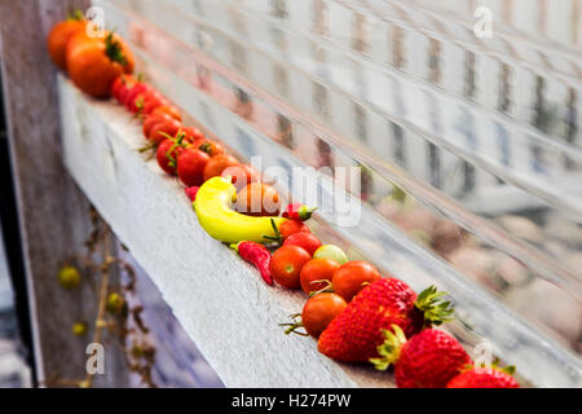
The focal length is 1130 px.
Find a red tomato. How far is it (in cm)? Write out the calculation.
Position in the image: (97, 62)
Edges: (67, 67), (132, 57)
Size in pixels = sqrt((132 - 67)^2 + (67 - 57)^2) = 66 px
True size ≈ 4.9 cm
Depth = focal length * true size / size in pixels = 1130 * 4.9 / 66 = 83.9 cm
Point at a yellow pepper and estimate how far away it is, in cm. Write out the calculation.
Position in the image: (228, 217)
Edges: (197, 194), (270, 241)
Size in pixels = sqrt((270 - 197)^2 + (241 - 194)^2) = 87 px
True size ≈ 4.8 cm
Depth = focal length * true size / size in pixels = 1130 * 4.8 / 87 = 62.3 cm
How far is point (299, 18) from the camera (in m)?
0.613
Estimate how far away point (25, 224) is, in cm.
100.7
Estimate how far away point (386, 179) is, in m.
0.564
